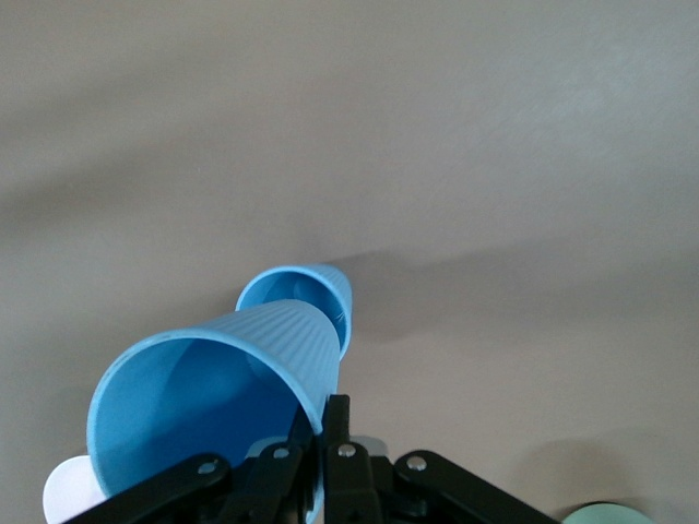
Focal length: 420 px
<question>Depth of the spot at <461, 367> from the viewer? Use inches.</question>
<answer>Approximately 15.5 inches.</answer>
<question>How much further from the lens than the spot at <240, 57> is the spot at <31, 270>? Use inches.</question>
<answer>Approximately 2.6 inches.</answer>
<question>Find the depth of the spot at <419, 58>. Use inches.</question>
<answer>Approximately 14.1 inches.</answer>
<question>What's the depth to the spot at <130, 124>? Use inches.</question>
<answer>Approximately 15.7 inches.</answer>
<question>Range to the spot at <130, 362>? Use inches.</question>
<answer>Approximately 5.7 inches.</answer>
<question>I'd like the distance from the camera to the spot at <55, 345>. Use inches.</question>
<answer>Approximately 17.8 inches.</answer>
